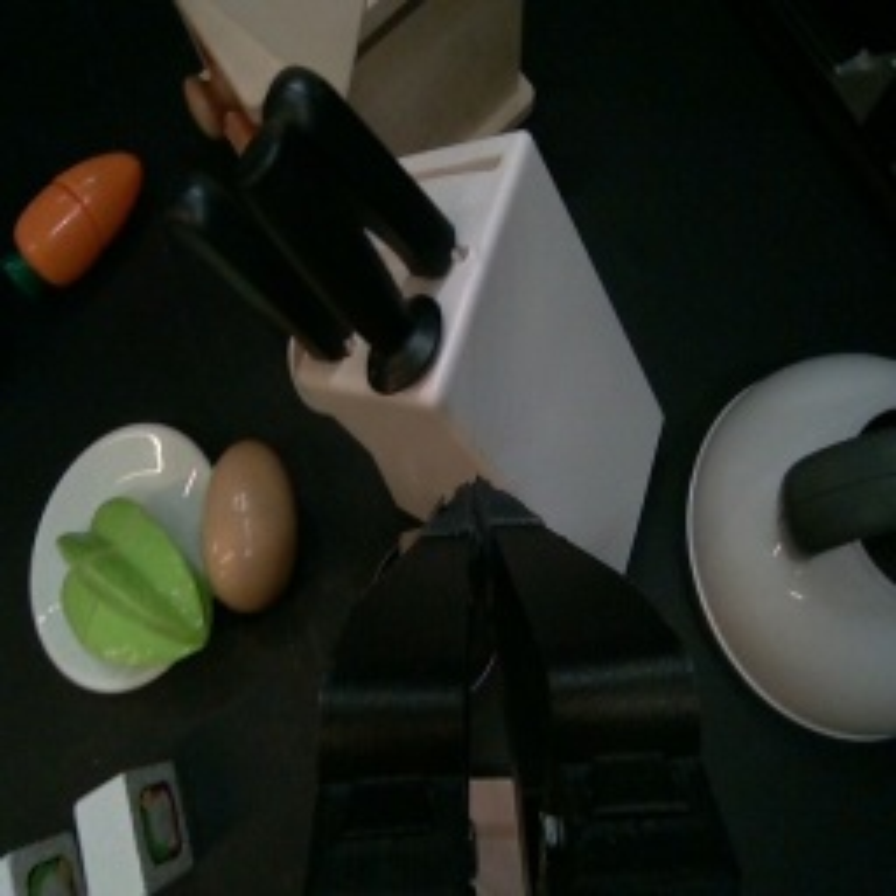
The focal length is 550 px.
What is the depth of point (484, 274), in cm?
14.4
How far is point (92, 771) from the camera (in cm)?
23.7
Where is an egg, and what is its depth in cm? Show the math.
Position in the image: (250, 526)
Edge pixels: (204, 526), (295, 526)
Size in pixels = 295 - 204 = 91 px
True size: about 3.6 cm
Depth = focal length * true size / size in pixels = 550 * 3.6 / 91 = 21.8 cm
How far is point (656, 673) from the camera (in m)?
0.073
